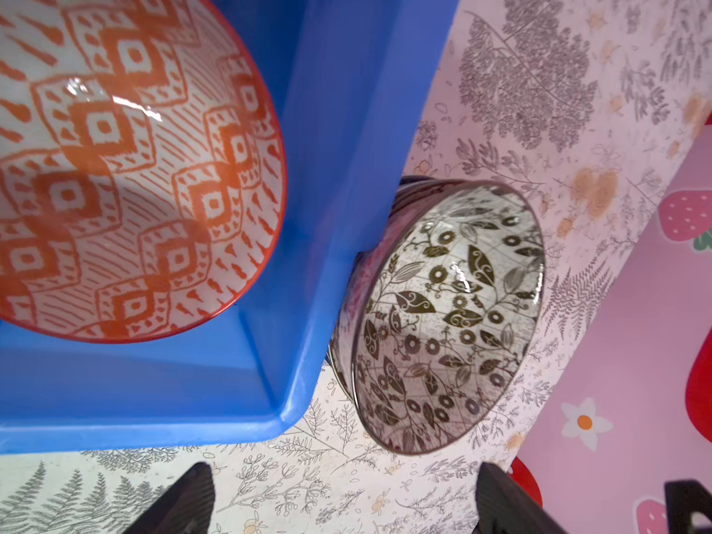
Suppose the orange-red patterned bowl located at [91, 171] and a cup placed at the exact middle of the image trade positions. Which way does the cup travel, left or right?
left
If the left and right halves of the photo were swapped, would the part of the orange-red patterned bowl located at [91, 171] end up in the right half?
yes
